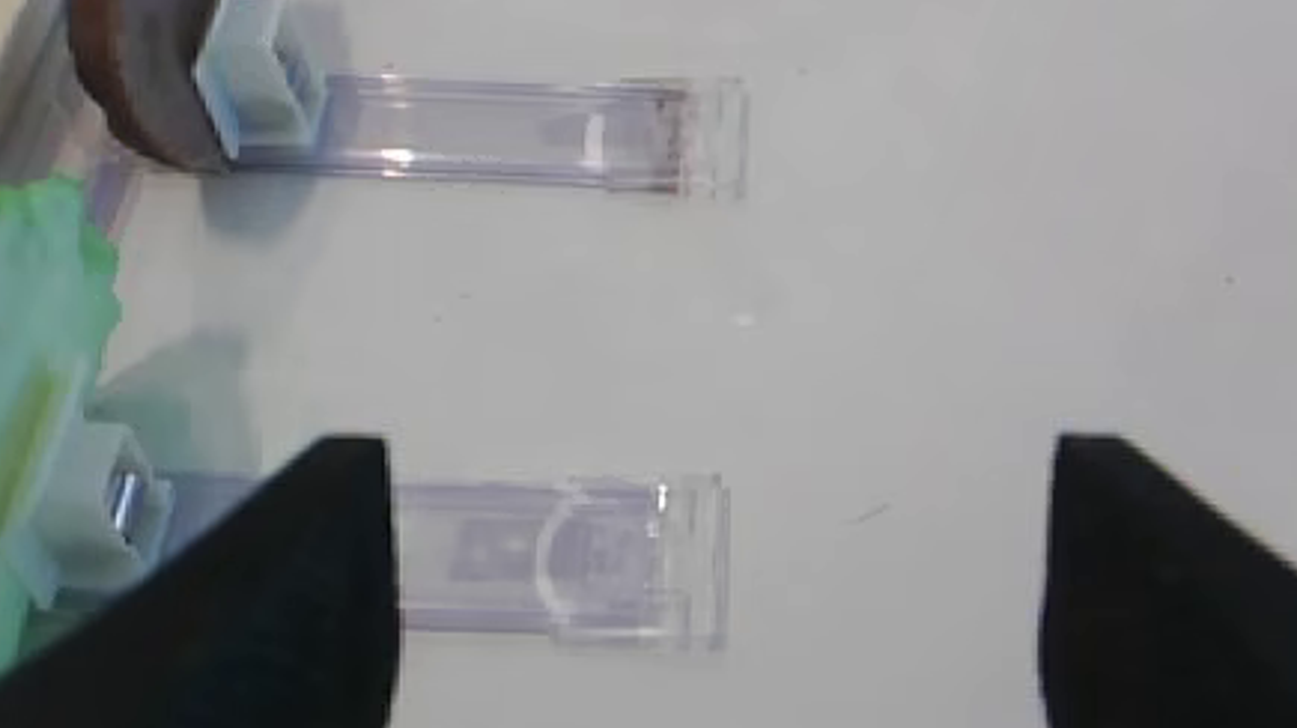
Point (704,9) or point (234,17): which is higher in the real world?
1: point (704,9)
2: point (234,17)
2

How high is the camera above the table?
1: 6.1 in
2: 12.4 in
2

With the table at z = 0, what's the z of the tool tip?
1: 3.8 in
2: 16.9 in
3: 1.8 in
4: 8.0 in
4

